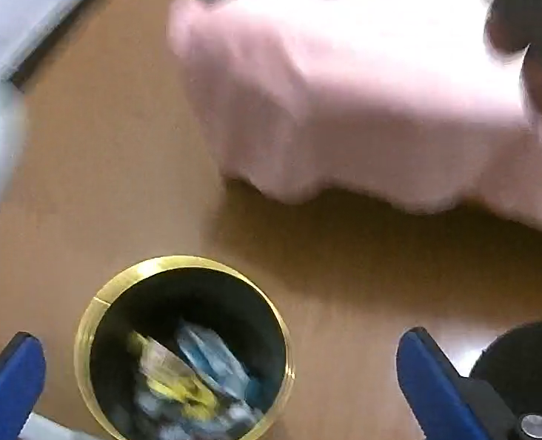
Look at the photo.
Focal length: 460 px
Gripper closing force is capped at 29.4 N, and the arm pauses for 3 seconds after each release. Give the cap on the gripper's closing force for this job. The gripper's closing force is capped at 29.4 N.
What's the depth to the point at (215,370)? That's 26.2 inches.
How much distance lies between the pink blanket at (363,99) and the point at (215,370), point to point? ~17.5 inches
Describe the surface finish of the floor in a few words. Smooth, brown and slightly shiny
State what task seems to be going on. The gripper seems to be putting rubbish into a bin or taking it out.
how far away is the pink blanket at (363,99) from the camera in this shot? I'd estimate 22.5 inches.
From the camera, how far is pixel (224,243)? Estimated at 35.0 inches.
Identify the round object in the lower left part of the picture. It is an open bin with a dark inside and a yellowish rim.
